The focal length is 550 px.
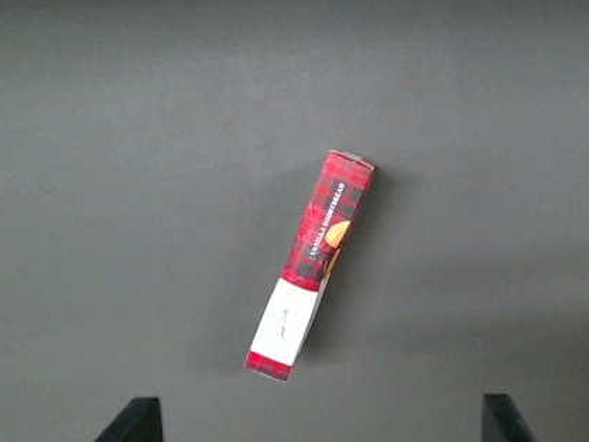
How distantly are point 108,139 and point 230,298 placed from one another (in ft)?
0.666

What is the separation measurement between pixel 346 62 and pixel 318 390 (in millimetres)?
336

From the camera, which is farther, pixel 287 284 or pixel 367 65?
pixel 367 65

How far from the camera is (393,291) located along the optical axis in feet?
1.804

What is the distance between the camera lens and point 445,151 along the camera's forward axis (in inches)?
20.61

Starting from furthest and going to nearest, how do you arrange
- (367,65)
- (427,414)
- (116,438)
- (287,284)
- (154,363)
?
1. (154,363)
2. (427,414)
3. (367,65)
4. (287,284)
5. (116,438)

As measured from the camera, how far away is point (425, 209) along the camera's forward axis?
534 mm

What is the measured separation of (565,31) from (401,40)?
155 mm

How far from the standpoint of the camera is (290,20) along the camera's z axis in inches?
20.93

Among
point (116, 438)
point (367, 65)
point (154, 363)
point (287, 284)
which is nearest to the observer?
point (116, 438)

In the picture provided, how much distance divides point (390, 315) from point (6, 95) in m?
0.446

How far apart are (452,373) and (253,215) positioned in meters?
0.263

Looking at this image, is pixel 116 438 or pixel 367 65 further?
pixel 367 65

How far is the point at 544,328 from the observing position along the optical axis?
0.533 m

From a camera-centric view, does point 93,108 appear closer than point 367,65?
No

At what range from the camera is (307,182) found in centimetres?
55.4

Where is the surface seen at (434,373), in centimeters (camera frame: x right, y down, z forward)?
(14.6, 15.9, 55.7)

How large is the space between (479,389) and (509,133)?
0.901 ft

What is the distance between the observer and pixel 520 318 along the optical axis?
1.755ft

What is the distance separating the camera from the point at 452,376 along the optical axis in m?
0.555

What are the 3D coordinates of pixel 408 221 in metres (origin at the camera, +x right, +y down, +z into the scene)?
(0.115, 0.000, 0.538)

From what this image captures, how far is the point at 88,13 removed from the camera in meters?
0.561

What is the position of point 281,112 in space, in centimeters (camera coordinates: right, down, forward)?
(-1.1, -10.7, 54.4)
